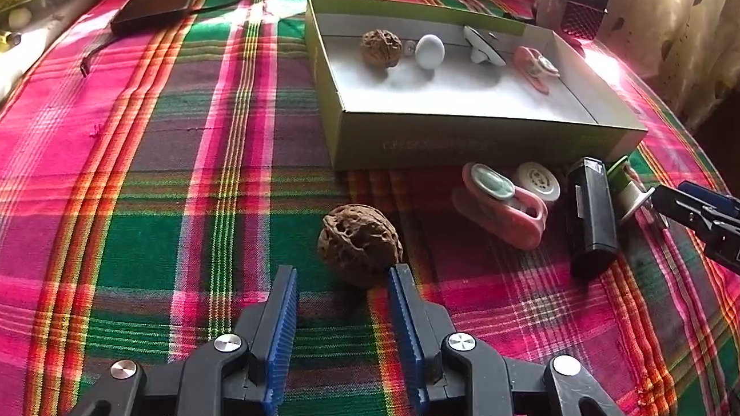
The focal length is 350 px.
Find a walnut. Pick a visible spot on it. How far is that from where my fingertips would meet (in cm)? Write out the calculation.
Where the fingertips would meet: at (341, 277), depth ≈ 13.1 cm
Walnut: at (359, 244), depth ≈ 11.9 cm
Forward = object depth − fingertip depth = 11.9 − 13.1 = -1.2 cm
Right of the fingertips ≈ 0.6 cm
Down from the fingertips ≈ -1.5 cm
Straight-line distance = √(forward² + right² + down²) = √((-1.2)² + 0.6² + (-1.5)²) = 2.0 cm
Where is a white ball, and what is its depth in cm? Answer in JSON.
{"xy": [429, 51], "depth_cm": 23.1}
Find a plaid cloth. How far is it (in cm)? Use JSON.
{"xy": [130, 203], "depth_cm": 14.4}
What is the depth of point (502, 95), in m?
0.241
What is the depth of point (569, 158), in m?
0.195
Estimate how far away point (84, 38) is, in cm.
24.3
